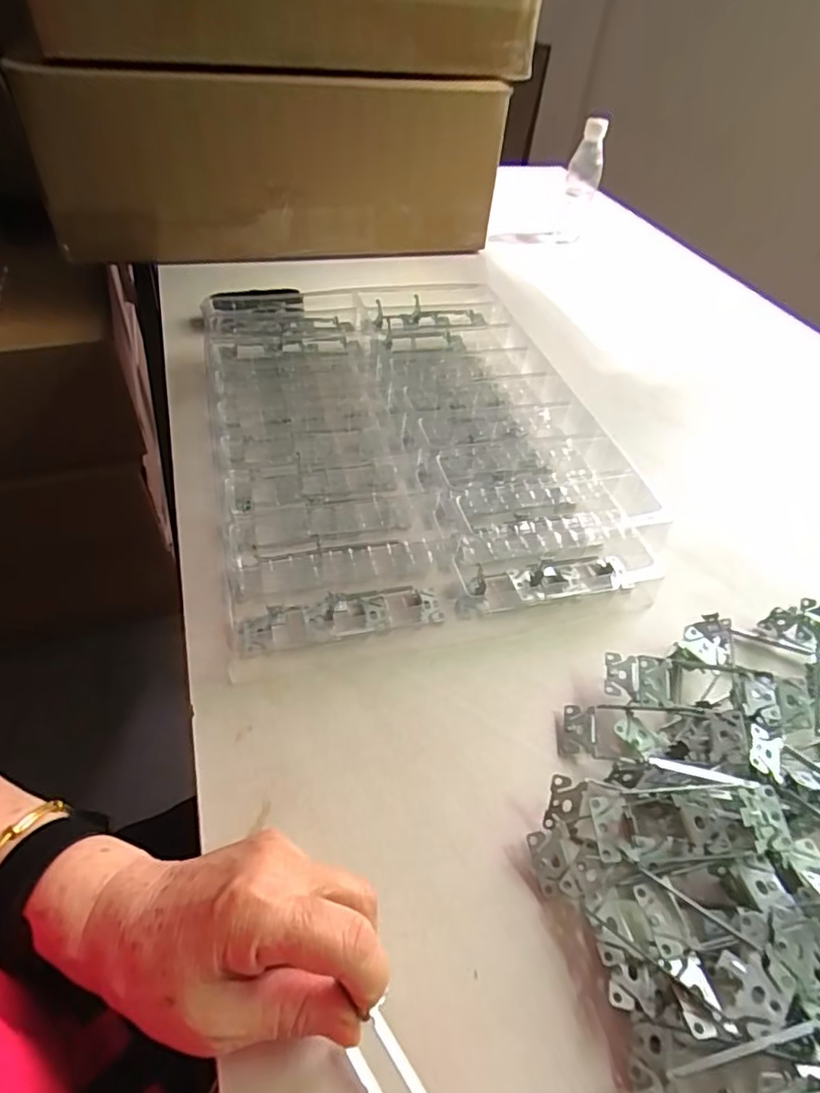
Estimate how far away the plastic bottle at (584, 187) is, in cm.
94.5
